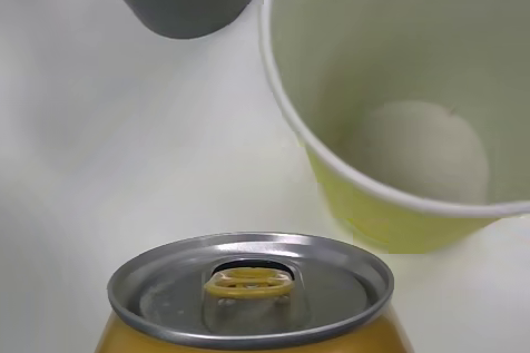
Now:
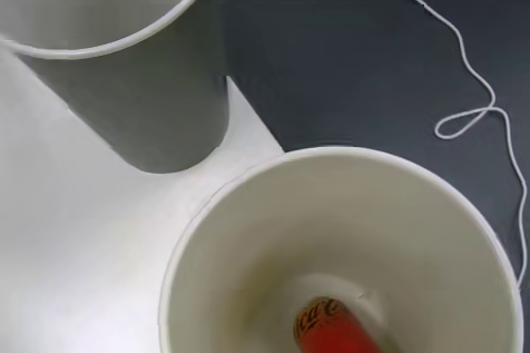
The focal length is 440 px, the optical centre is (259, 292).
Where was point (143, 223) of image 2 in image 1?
[191, 96]
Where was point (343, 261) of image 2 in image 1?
[425, 70]
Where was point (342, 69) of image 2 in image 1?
out of view
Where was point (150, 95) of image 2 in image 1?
out of view
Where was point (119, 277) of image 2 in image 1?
[179, 157]
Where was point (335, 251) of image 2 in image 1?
[417, 51]
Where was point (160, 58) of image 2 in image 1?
out of view
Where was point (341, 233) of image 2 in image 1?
[427, 11]
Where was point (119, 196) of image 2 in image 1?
[160, 75]
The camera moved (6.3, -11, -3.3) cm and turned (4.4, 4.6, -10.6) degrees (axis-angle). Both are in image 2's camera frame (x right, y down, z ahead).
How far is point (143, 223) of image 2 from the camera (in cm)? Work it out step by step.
Same point in image 1: (191, 96)
Lens distortion: small
With the camera's turn undone = (191, 96) rotated by (-4.4, -4.6, 10.6) degrees = (191, 121)
Disparity in y = 121 - 223 = -102 px
Pixels from centre = 121 - 292 = -171 px
Depth = (focal length * move down - pixels from centre * move ahead) / disparity = (440 * (-11) - (-171) * (-3.3)) / (-102) = (-4840 - 564.3) / (-102) = -5404.3 / (-102) = 53.0 cm
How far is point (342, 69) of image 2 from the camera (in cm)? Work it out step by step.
Same point in image 1: out of view, so can't triangulate
Depth by eye: about 68.5 cm
